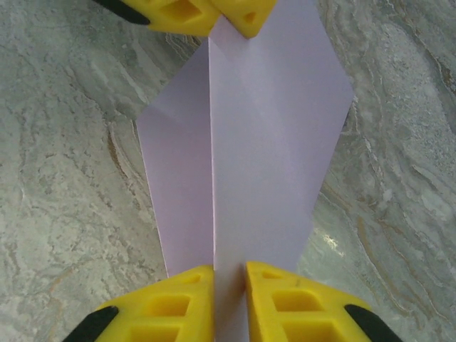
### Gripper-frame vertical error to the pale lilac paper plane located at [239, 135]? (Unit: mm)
Up: 41 mm.

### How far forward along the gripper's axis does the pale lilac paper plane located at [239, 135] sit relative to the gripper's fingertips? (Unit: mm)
27 mm.

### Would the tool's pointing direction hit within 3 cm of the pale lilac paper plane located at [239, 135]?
No.

